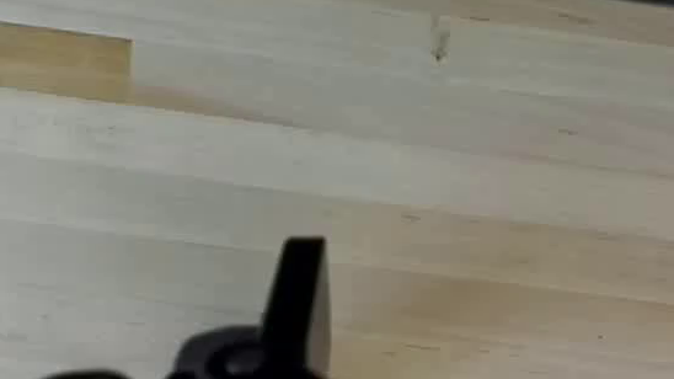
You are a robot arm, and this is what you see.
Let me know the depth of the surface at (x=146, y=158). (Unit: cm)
48 cm.
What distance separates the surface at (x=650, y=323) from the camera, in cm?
48 cm.
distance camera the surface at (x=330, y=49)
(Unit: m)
0.47 m.
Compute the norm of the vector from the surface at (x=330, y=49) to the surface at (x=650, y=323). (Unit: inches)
9 in.
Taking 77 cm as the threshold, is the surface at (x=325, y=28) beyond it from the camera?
No.
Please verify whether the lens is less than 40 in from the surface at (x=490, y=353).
Yes.
